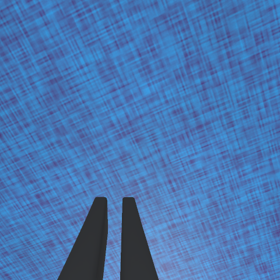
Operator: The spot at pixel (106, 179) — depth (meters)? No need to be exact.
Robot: 0.20
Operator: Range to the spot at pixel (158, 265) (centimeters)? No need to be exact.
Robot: 24
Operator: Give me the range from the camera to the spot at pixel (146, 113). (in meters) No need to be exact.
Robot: 0.19
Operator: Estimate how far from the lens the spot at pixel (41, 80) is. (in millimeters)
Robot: 173
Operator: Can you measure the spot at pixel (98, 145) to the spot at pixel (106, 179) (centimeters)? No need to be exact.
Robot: 3
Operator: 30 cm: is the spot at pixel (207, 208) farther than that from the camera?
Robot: Nope
